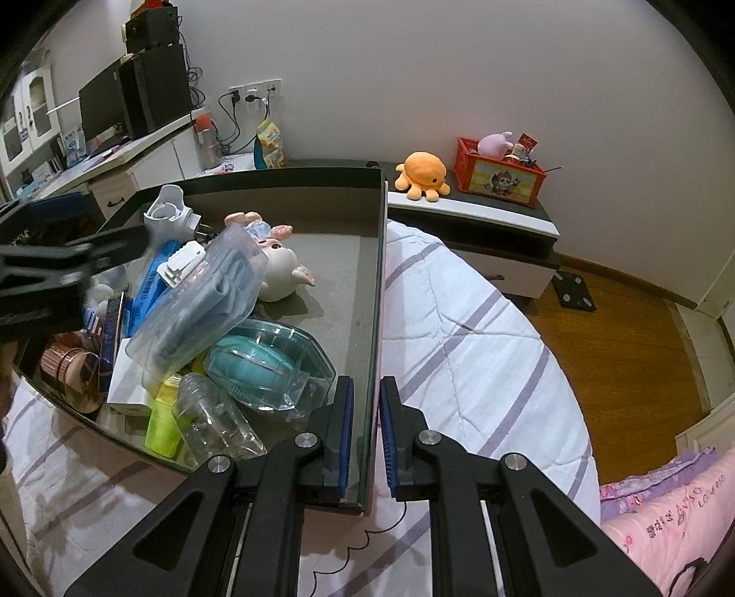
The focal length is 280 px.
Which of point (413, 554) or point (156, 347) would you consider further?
point (156, 347)

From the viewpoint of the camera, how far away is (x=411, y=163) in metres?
0.820

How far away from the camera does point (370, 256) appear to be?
0.221m

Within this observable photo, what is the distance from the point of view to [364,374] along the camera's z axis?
159 mm

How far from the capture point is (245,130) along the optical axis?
3.147 feet

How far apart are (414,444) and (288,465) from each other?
3.6 centimetres

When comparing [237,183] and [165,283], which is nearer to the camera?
[165,283]

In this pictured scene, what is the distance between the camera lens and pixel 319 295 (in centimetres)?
19.6

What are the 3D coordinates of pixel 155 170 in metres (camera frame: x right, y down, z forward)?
(-0.740, -0.518, 0.718)

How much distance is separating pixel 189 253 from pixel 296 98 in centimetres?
106.5

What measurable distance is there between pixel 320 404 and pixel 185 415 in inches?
2.63

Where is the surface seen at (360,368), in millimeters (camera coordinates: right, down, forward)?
(-1, 31, 161)

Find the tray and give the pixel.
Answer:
(375, 321)

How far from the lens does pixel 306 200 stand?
0.761 feet

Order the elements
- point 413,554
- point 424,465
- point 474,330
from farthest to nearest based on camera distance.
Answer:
1. point 474,330
2. point 413,554
3. point 424,465

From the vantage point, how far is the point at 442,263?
218 mm

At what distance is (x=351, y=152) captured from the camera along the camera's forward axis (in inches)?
41.08

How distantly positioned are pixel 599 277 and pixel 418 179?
1.339 meters
